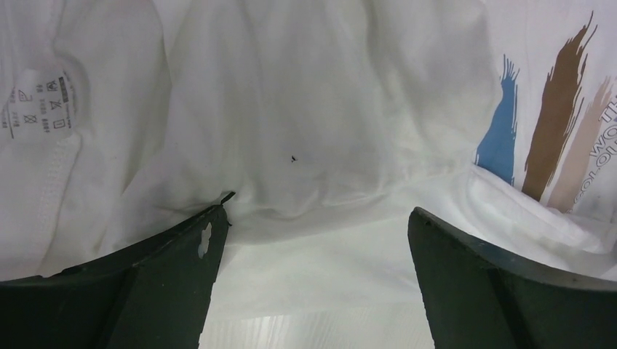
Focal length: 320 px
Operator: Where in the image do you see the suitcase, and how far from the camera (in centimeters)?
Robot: Not in this picture.
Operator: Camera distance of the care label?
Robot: Roughly 10.6 cm.
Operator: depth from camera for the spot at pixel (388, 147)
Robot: Roughly 16.2 cm.
